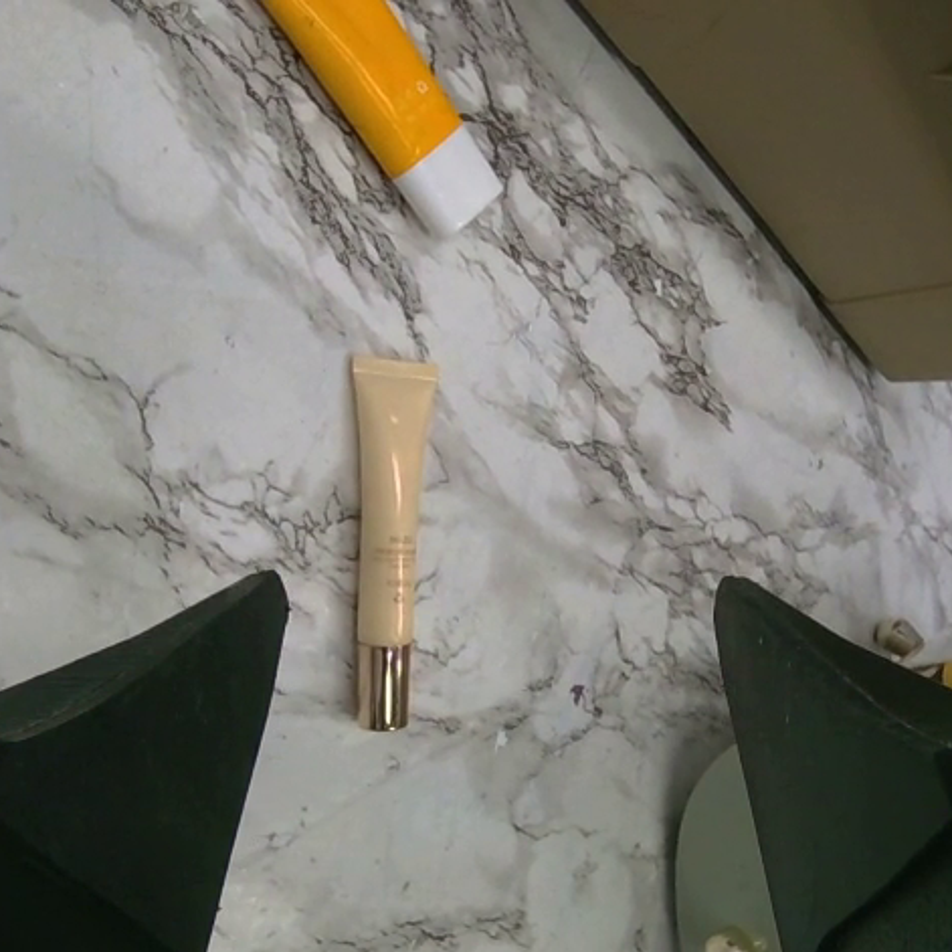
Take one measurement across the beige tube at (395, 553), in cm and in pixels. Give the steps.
Real span ≈ 12.6 cm
Edge pixels: (395, 360), (395, 728)
Apparent span = 728 − 360 = 368 px
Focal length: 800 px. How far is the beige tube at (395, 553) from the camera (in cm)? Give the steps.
Distance = focal length × real span ÷ apparent span = 800 × 12.6 ÷ 368 = 27.4 cm
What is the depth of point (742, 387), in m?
0.439
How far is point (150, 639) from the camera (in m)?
0.110
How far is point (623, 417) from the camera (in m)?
0.370
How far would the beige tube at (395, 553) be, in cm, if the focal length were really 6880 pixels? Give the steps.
Distance = focal length × real span ÷ apparent span = 6880 × 12.6 ÷ 368 = 235.6 cm
